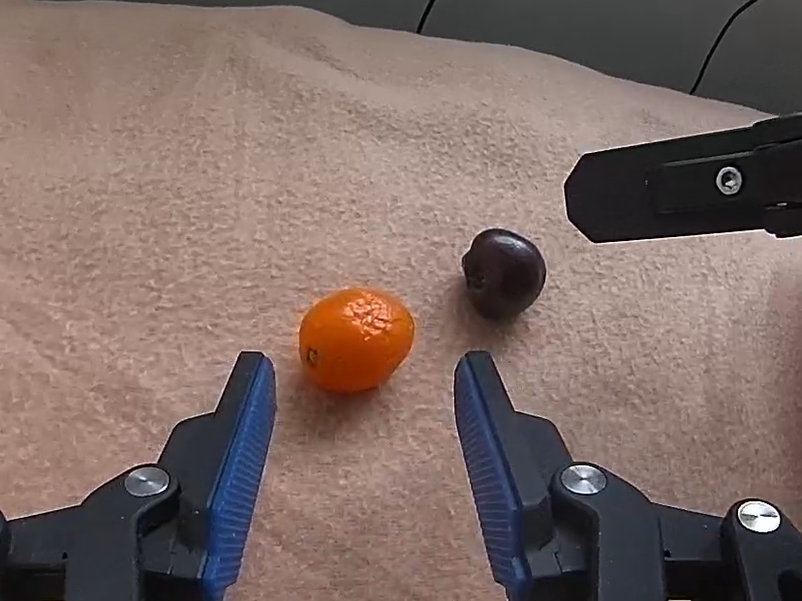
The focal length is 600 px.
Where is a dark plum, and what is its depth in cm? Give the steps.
Location: (504, 274)
Endpoints: (478, 313), (524, 237)
Size in pixels = √((524 − 478)² + (313 − 237)²) = 89 px
True size ≈ 2.4 cm
Depth = focal length × true size ÷ size in pixels = 600 × 2.4 ÷ 89 = 16.2 cm
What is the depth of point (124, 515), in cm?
6.9
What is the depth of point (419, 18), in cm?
39.0
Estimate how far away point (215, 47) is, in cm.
22.0
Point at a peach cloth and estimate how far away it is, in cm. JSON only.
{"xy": [39, 201], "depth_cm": 15.8}
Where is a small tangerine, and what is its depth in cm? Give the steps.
Location: (356, 339)
Endpoints: (297, 341), (415, 341)
Size in pixels = 415 − 297 = 118 px
True size ≈ 2.8 cm
Depth = focal length × true size ÷ size in pixels = 600 × 2.8 ÷ 118 = 14.2 cm
